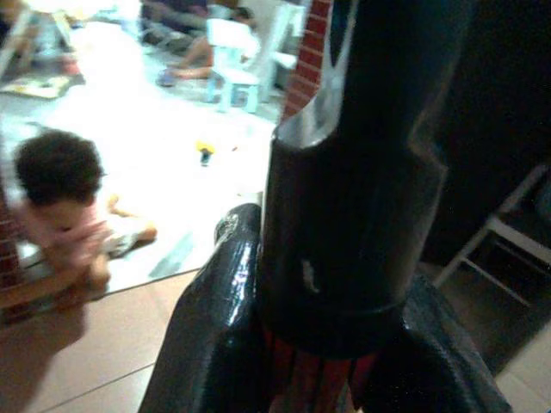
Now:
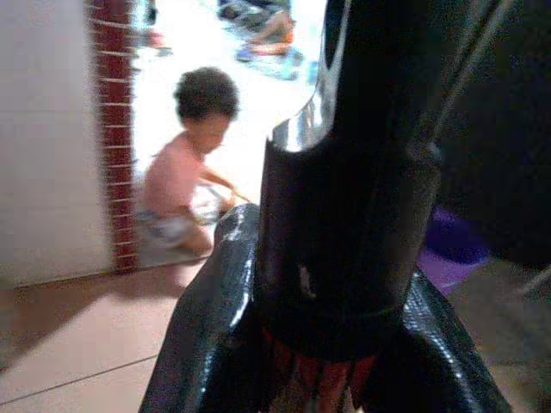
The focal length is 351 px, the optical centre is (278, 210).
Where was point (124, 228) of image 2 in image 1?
[4, 273]
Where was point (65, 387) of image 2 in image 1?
out of view
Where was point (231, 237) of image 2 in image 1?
on the gripper
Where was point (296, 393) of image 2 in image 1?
on the gripper
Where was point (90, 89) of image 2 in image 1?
out of view
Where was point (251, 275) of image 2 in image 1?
on the gripper
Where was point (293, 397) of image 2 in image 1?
on the gripper
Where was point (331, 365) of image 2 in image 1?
on the gripper
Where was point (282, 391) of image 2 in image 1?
on the gripper
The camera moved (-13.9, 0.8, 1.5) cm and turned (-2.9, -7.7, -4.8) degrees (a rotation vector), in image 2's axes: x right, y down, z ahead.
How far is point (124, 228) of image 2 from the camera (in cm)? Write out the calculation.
In image 1: (4, 273)
Lens distortion: small
With the camera's turn undone = (4, 273) rotated by (2.9, 7.7, 4.8) degrees = (71, 231)
Shift in x = 71 − 124 = -53 px
Pixels from centre = 71 − 278 = -207 px
Depth = (focal length × move right − pixels from centre × move ahead) ÷ shift = (351 × (-13.9) − (-207) × 1.5) ÷ (-53) = (-4878.9 − (-310.5)) ÷ (-53) = -4568.4 ÷ (-53) = 86.2 cm
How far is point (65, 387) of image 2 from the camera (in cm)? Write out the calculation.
In image 1: out of view, so can't triangulate
Depth by eye ≈ 71.3 cm
